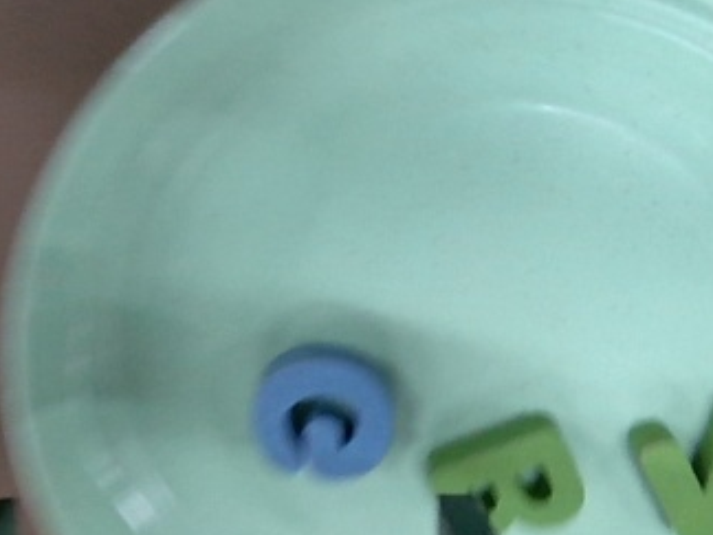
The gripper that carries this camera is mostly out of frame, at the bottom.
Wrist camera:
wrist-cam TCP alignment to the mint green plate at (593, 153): Right by 72 millimetres / up by 71 millimetres
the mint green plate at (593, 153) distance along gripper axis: 10 millimetres
